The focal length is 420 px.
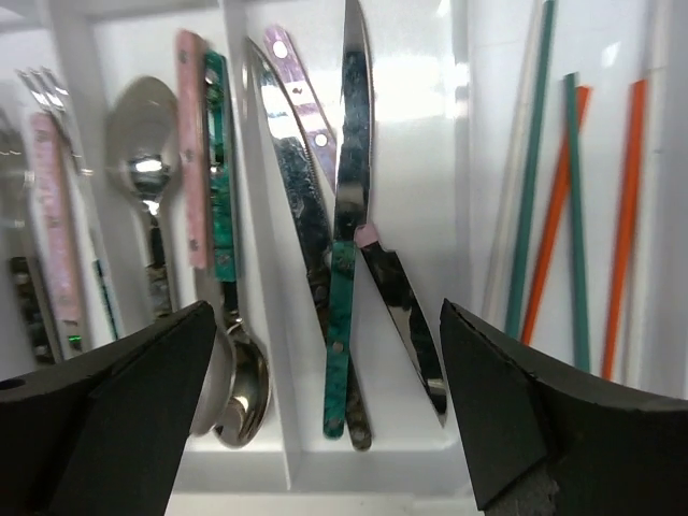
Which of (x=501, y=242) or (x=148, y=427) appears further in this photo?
(x=501, y=242)

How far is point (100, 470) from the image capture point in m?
0.080

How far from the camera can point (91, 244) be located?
0.240 m

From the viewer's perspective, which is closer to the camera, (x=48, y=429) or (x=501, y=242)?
(x=48, y=429)

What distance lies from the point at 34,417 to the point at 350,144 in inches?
6.99

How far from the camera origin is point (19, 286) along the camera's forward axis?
245mm

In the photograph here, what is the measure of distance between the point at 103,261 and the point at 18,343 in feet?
0.275

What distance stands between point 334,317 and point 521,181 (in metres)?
0.121

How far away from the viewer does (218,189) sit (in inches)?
8.66

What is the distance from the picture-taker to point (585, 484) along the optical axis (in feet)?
0.209

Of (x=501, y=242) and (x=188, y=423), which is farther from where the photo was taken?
(x=501, y=242)

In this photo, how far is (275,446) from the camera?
0.269 m

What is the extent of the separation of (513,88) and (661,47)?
0.068 m

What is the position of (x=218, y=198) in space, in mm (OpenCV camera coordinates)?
(-66, -35, 221)

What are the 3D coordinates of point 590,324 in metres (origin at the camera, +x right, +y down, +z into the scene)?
(0.137, 0.033, 0.232)

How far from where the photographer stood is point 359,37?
199 millimetres

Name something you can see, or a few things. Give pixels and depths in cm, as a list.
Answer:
- teal-handled knife [342, 323]: 22.9 cm

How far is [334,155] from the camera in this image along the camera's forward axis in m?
0.216
